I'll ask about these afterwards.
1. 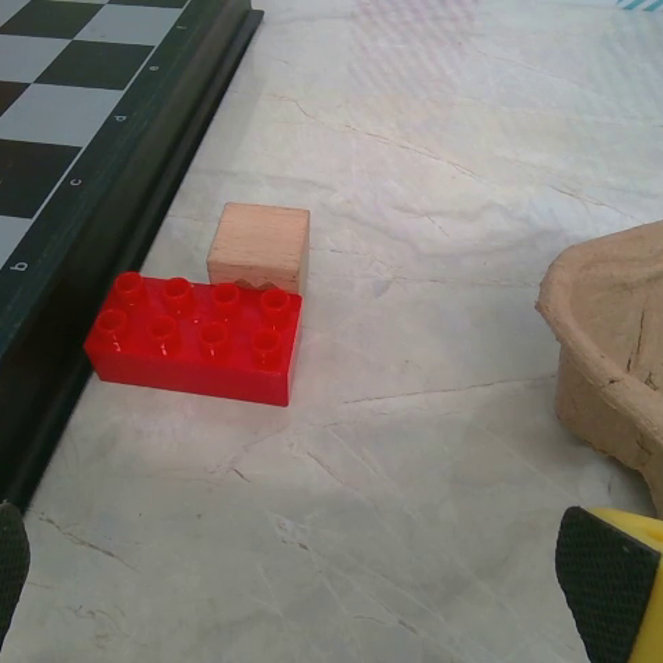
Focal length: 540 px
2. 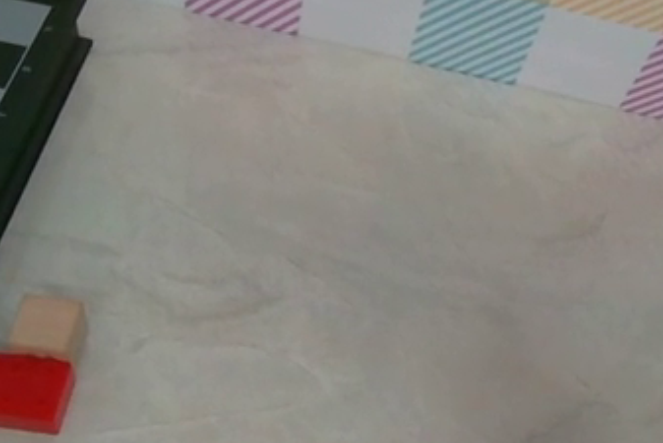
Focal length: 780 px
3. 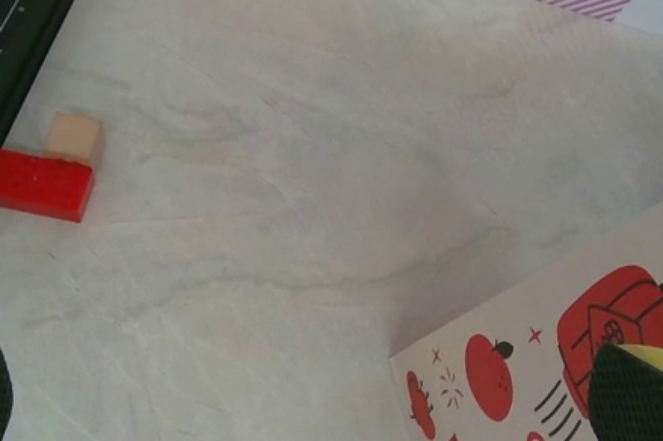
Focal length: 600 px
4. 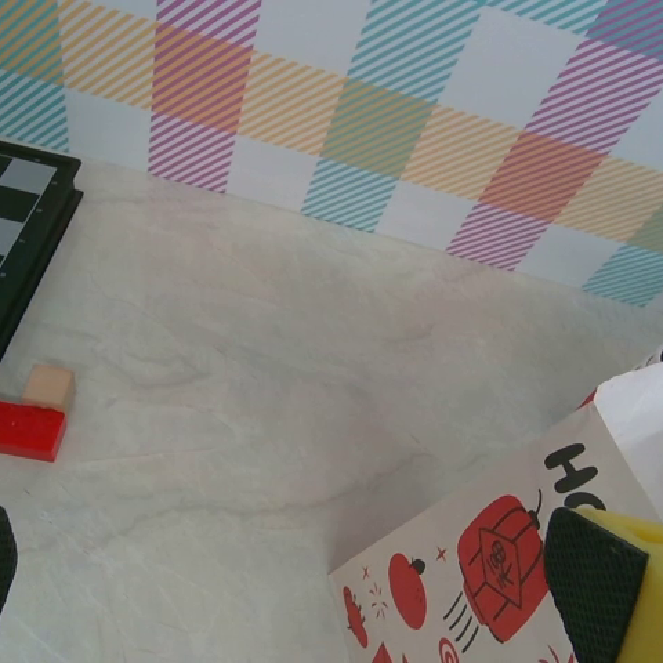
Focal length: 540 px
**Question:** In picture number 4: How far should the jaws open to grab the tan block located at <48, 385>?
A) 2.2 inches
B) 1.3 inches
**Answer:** B) 1.3 inches

